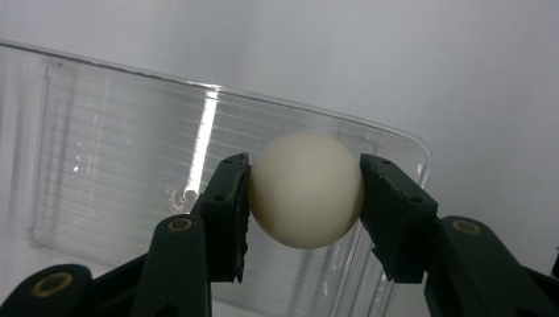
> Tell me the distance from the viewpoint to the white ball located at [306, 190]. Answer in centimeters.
Maybe 7.9 centimeters.
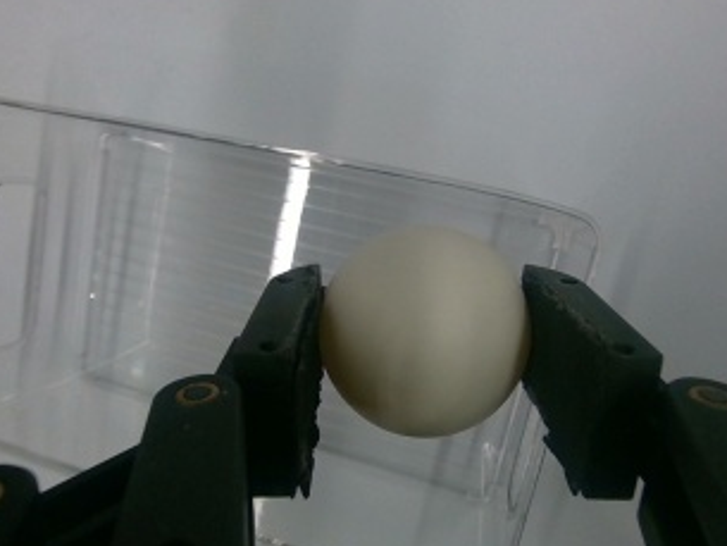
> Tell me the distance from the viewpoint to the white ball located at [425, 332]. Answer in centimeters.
Maybe 7.8 centimeters.
